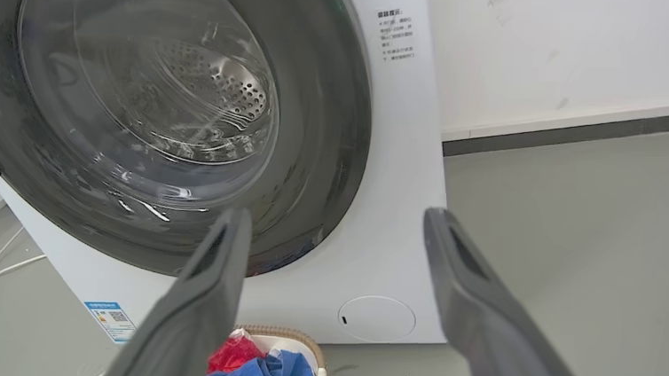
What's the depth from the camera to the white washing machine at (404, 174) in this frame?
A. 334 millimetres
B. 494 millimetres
B
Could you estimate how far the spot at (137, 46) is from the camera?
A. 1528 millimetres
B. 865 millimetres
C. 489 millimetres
C
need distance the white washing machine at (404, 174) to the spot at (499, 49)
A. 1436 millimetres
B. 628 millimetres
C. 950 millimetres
B
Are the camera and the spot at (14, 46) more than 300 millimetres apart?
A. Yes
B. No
A
